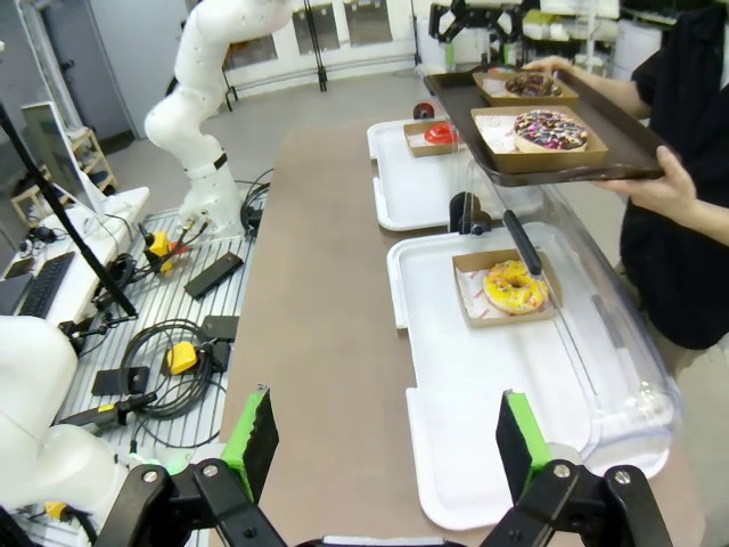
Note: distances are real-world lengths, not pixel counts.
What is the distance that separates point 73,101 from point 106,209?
12.303 ft

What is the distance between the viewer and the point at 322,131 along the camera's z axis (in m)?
1.116

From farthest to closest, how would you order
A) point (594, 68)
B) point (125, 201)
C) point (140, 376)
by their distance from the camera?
1. point (594, 68)
2. point (125, 201)
3. point (140, 376)

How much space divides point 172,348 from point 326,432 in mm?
466

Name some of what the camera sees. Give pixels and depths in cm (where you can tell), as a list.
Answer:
- sprinkled chocolate donut (550,128)
- yellow donut (513,285): 57.9 cm

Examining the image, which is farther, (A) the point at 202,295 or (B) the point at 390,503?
(A) the point at 202,295

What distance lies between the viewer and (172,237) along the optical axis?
1.087 metres

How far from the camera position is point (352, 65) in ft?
12.995

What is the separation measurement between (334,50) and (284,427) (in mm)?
4234

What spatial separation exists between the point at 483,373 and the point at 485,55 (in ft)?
12.123

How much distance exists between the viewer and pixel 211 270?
95.5 centimetres

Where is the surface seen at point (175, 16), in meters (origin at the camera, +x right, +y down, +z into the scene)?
(-1.818, -2.569, 3.082)

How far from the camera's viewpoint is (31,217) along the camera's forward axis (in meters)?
2.120

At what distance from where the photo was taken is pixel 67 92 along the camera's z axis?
308.6 cm

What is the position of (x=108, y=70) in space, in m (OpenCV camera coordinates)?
(-2.663, -2.220, 3.289)

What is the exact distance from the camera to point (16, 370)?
31.6cm

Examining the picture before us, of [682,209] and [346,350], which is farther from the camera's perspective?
[346,350]

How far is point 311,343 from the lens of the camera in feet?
1.962
